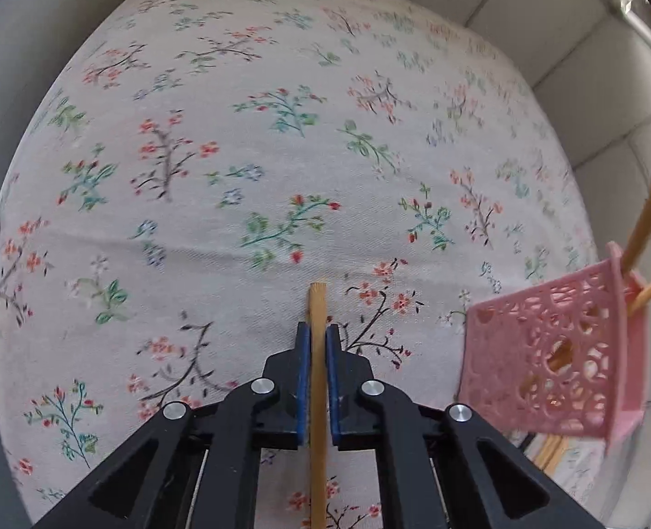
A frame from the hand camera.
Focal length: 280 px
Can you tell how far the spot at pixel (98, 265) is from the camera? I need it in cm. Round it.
12cm from the camera.
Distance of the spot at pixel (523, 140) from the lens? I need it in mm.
254mm, roughly.
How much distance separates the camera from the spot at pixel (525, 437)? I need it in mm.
I'd say 153mm.
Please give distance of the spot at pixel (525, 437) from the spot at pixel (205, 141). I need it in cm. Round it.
Somewhere around 32cm.
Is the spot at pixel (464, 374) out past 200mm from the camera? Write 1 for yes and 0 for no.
0
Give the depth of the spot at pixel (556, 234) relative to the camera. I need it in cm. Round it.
Around 23cm.
